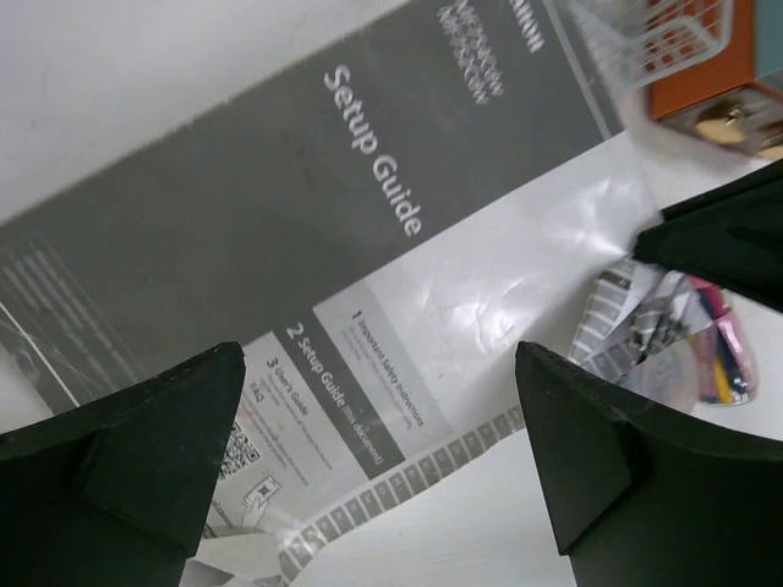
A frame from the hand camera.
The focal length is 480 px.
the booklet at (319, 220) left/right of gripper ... Left.
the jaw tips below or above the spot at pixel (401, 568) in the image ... Above.
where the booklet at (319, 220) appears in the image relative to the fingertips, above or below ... Above.
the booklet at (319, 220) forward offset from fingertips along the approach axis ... 63 millimetres.
